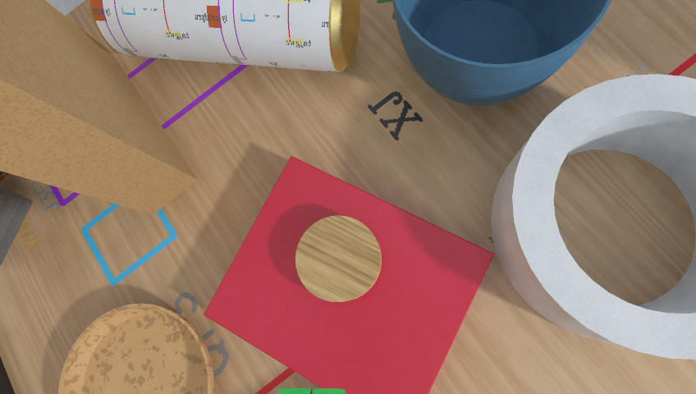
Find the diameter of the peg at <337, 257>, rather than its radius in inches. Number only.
1.5

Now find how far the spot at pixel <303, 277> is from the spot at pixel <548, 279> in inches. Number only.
4.0

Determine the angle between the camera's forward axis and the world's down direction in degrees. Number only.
15

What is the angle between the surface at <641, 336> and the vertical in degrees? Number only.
90

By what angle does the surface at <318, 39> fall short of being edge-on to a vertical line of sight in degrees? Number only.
34

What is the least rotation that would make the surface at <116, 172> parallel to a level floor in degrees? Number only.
90

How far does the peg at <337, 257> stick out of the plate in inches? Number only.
0.4

